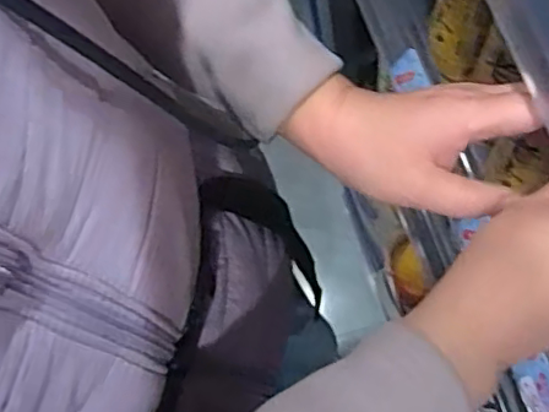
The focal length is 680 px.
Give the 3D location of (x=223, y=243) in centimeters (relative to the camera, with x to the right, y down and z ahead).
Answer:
(-2.7, 2.1, 40.2)

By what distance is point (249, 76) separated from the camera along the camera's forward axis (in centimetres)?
36.7

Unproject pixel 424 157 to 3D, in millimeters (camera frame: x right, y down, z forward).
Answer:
(74, -24, 329)

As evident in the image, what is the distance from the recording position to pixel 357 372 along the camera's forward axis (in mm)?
284

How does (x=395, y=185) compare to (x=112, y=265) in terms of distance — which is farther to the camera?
(x=395, y=185)

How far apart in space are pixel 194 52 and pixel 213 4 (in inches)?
1.09

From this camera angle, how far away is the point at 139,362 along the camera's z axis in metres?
0.289

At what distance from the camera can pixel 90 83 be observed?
0.250 meters

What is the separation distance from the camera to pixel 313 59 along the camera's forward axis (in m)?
0.369

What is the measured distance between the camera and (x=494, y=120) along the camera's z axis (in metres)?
0.317

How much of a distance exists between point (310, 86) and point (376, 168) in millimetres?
60

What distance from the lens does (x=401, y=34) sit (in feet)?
2.047

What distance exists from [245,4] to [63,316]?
189mm

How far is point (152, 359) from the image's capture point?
0.968 feet

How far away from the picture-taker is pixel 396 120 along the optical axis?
13.28 inches

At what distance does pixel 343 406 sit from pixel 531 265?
0.342ft

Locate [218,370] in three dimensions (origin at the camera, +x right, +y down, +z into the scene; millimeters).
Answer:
(-29, 92, 391)

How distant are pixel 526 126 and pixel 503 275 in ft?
0.238

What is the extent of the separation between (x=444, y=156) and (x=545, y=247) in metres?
0.068
